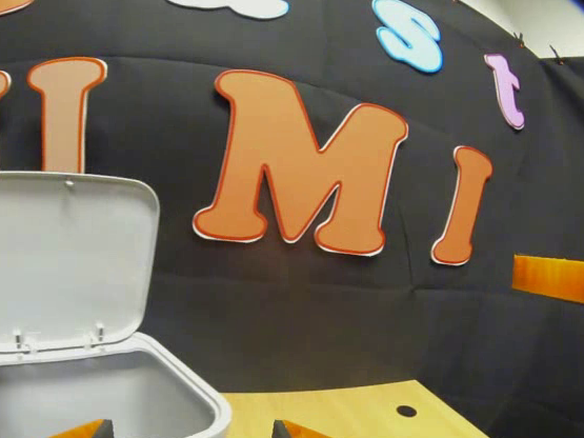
### Which of pixel (22, 127) and pixel (301, 361) is at the front, depth-wise? Reply in plain English.
Between pixel (22, 127) and pixel (301, 361), the one more in the foreground is pixel (22, 127).

### Which of pixel (40, 317) and pixel (347, 104) is at the front, depth-wise? Reply in plain English.
Between pixel (40, 317) and pixel (347, 104), the one more in the foreground is pixel (40, 317).

### Which of pixel (257, 207) and pixel (348, 355) is at the front, depth-wise? Reply in plain English.
Between pixel (257, 207) and pixel (348, 355), the one more in the foreground is pixel (257, 207).

